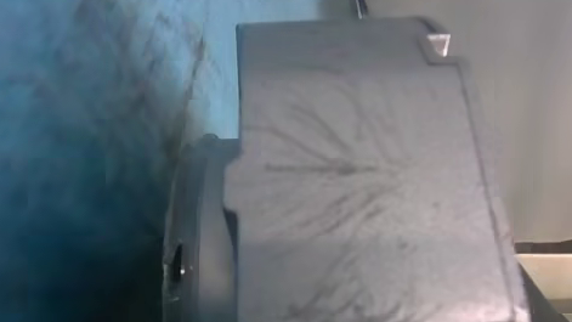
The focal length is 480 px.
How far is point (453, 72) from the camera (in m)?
0.07
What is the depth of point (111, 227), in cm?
9.4
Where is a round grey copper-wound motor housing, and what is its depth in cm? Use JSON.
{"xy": [373, 301], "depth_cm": 5.6}
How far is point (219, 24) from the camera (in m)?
0.16
